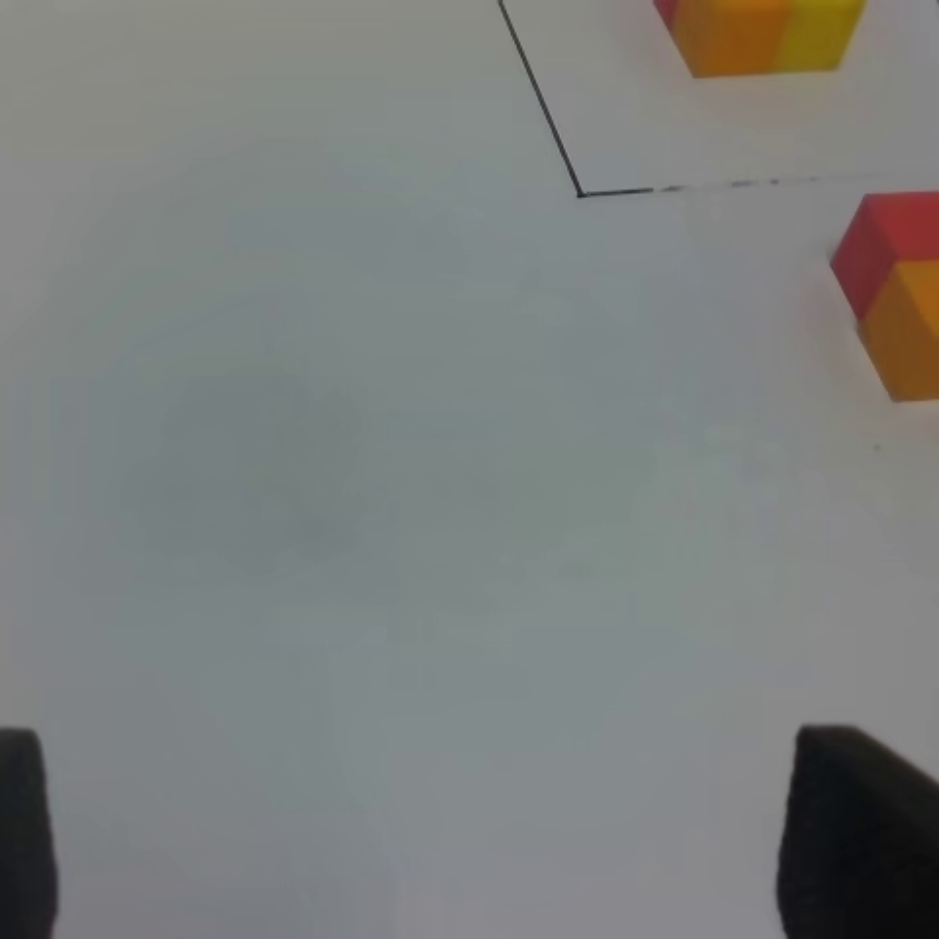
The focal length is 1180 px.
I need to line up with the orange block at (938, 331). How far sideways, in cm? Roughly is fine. It's 20 cm right.
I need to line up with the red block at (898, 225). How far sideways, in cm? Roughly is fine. It's 20 cm right.
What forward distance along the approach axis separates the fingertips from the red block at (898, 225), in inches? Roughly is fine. Approximately 15 in.
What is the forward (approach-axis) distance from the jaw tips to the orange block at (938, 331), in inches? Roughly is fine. Around 13 in forward.
